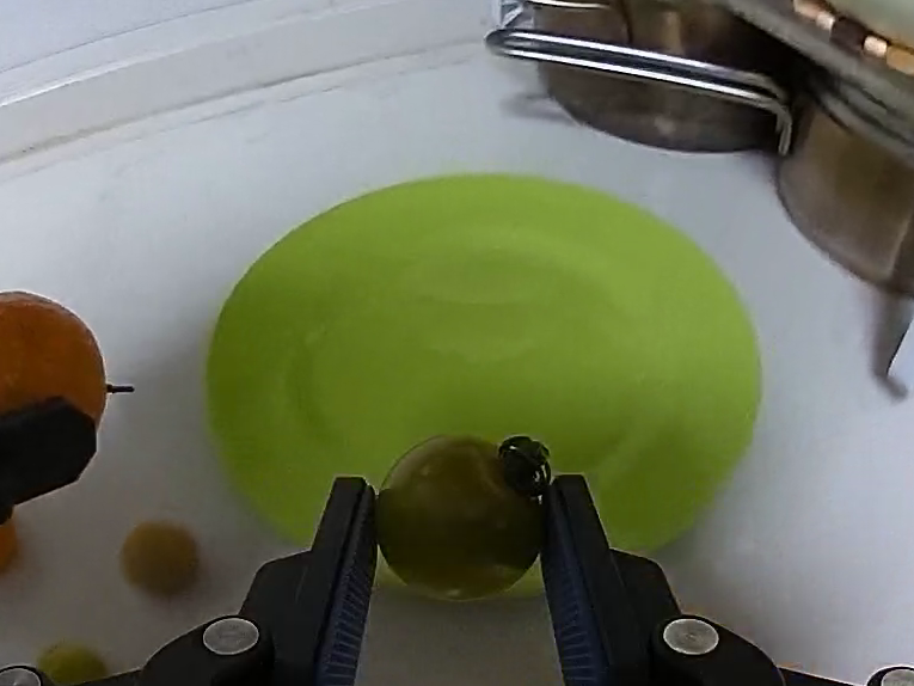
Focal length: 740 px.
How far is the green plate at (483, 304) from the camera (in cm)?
29.3
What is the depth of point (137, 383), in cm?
30.0
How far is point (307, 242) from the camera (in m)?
0.338
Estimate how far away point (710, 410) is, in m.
0.259
